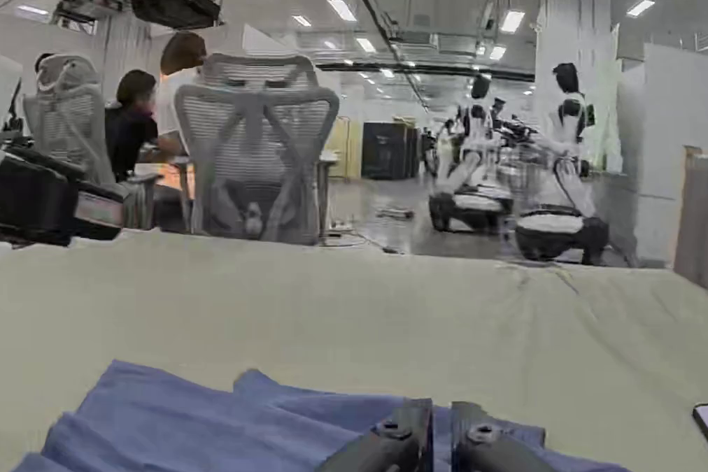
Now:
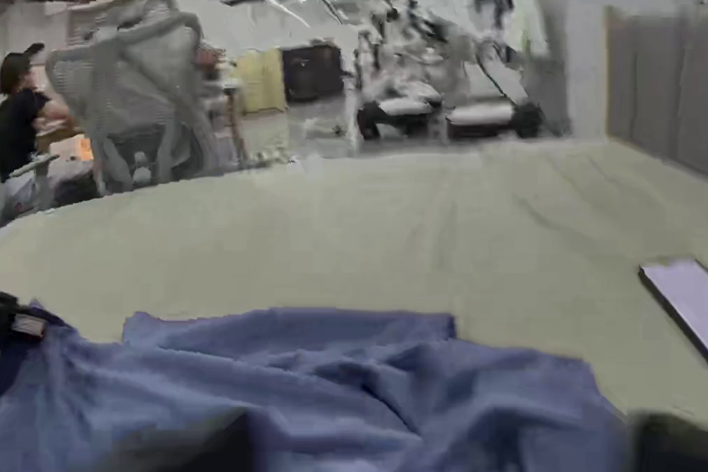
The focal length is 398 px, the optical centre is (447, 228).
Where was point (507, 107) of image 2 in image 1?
[577, 220]
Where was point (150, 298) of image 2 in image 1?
[262, 356]
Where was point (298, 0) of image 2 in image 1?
[386, 77]
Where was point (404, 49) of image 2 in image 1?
[485, 147]
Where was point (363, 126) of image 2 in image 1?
[434, 216]
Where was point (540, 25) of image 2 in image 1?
[617, 142]
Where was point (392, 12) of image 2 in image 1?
[477, 109]
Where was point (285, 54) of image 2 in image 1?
[367, 128]
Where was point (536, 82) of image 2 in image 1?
[606, 197]
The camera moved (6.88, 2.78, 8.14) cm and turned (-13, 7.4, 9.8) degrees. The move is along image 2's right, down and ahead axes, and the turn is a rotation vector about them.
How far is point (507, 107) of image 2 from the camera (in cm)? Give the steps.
Same point in image 1: (577, 220)
Lens distortion: small
With the camera's turn undone = (577, 220) rotated by (13, -7.4, -9.8) degrees = (515, 112)
Shift in x = 515 − 507 = 8 px, too small to triangulate
Depth by eye ≈ 276.1 cm
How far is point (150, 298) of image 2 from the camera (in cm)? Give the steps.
Same point in image 1: (262, 356)
Lens distortion: too large to triangulate
Depth by eye ≈ 39.6 cm
